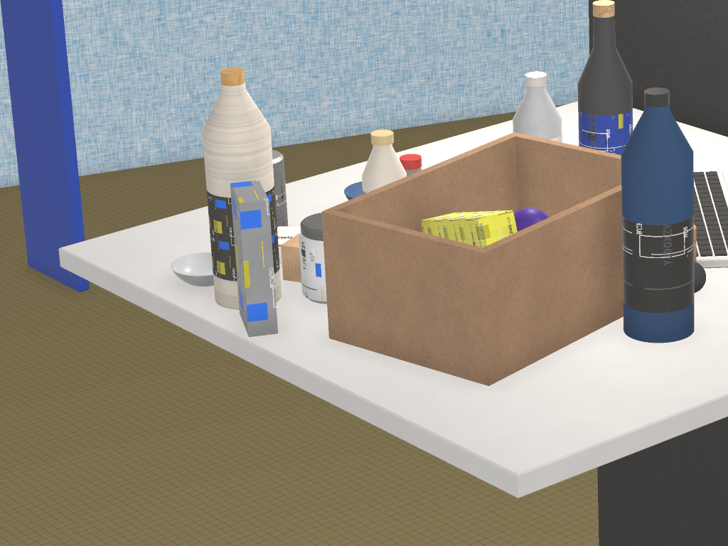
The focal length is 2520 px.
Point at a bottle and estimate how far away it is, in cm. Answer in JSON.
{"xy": [657, 226], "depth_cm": 306.0}
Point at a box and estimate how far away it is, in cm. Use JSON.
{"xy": [472, 227], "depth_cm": 307.0}
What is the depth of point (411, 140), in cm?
690.5
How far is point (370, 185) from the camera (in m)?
3.341
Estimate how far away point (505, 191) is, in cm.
337.4
